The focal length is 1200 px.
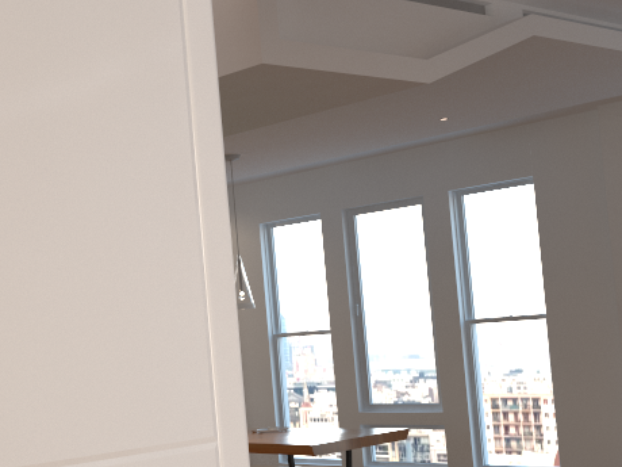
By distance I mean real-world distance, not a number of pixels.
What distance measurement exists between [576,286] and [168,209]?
7.98m

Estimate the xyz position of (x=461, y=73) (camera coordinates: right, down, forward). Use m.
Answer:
(0.70, -0.75, 5.82)

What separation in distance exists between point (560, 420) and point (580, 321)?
721 millimetres

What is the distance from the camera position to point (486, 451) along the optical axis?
362 inches

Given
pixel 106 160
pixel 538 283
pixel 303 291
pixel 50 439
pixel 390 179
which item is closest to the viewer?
pixel 50 439

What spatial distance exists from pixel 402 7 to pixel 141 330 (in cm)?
406

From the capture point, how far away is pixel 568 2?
5403 mm

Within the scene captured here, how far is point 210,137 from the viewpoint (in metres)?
0.90

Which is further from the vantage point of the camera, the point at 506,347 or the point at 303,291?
the point at 303,291

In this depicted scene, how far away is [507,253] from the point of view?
9.11 metres

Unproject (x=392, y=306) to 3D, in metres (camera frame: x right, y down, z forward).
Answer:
(0.65, 0.59, 9.80)

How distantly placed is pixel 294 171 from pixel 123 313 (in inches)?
372

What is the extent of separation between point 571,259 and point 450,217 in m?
1.06

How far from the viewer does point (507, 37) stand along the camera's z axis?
5010 mm

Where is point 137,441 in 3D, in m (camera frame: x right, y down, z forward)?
(-0.12, 0.14, 0.81)

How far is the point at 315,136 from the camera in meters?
7.27

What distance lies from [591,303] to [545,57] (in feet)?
10.7

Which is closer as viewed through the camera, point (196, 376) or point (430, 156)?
point (196, 376)

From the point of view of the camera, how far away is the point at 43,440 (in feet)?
2.49

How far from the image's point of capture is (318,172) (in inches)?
403

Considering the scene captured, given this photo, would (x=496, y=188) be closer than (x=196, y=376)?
No

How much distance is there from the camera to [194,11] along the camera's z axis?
0.90m

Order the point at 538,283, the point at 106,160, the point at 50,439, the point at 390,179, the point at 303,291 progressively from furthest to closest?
the point at 303,291
the point at 390,179
the point at 538,283
the point at 106,160
the point at 50,439
